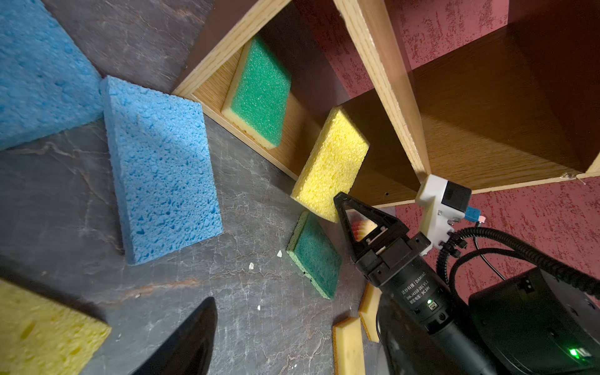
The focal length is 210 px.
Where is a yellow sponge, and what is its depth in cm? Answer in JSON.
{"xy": [330, 171], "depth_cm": 26.9}
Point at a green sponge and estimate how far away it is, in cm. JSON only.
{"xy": [311, 250], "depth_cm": 30.4}
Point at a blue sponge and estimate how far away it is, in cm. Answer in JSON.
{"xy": [169, 214], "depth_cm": 16.7}
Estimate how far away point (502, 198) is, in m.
0.678
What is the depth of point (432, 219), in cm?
23.3
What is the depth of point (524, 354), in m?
0.150
